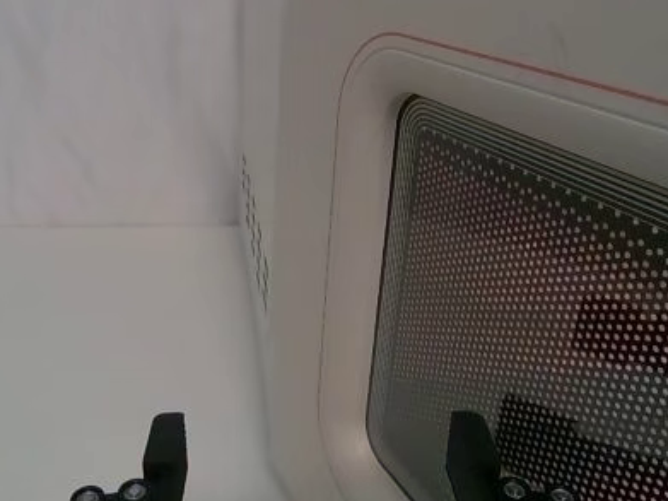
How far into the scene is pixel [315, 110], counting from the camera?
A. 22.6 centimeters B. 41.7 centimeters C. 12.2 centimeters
A

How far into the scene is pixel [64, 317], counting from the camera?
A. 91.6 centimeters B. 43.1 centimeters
B

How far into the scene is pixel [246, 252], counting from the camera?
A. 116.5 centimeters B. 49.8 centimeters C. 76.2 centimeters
B

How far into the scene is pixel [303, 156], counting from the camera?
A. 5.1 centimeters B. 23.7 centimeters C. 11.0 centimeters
B

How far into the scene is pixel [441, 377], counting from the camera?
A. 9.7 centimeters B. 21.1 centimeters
B

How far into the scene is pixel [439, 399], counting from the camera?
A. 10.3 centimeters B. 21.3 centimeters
B

